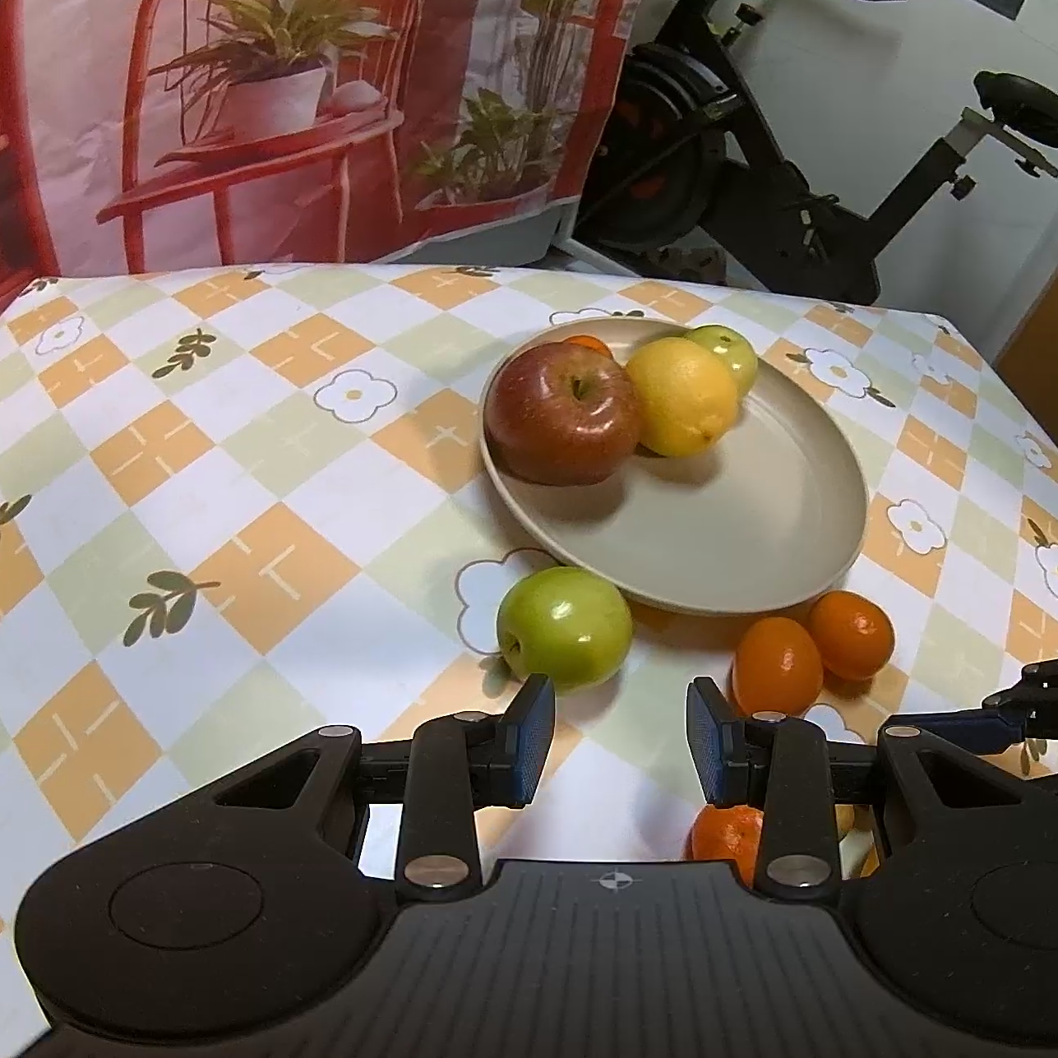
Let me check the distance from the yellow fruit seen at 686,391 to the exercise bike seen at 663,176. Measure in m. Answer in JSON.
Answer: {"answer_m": 1.133}
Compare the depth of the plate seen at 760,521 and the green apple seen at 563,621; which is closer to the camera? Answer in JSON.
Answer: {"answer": "green apple"}
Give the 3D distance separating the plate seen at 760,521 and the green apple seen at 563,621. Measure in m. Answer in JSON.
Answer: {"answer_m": 0.139}
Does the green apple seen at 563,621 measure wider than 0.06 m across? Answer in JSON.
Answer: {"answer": false}
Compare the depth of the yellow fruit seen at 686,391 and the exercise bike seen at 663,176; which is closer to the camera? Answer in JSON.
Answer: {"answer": "yellow fruit"}
